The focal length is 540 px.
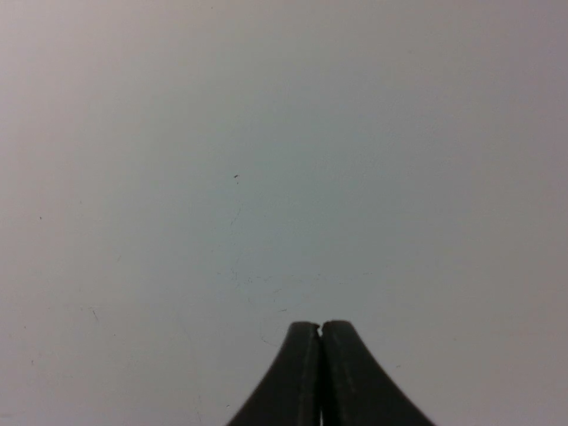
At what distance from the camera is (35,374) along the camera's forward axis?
64.0cm

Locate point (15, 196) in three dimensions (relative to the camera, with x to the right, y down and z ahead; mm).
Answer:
(-306, -19, 626)

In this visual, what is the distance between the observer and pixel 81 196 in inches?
23.98

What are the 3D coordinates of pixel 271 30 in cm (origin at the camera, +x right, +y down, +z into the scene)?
(-1.3, -18.3, 54.5)

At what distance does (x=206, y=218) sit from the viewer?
0.580 m

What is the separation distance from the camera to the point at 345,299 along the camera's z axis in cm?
55.7

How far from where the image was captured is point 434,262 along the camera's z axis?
1.743 feet

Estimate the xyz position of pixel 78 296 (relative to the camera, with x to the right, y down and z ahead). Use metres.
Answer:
(-0.234, 0.095, 0.621)

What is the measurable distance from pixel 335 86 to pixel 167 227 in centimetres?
23.5

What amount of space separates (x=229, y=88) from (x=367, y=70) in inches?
5.61

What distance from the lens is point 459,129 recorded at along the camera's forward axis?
0.510 meters

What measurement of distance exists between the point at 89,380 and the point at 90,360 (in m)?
0.023

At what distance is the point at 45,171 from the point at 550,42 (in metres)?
0.535

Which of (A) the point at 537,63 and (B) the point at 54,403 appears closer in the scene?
(A) the point at 537,63

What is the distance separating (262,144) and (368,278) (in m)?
0.177

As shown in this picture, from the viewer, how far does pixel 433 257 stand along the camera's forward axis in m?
0.531

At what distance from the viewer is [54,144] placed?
61.0 centimetres

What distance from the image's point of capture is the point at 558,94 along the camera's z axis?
0.486m

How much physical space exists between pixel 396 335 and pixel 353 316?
48mm
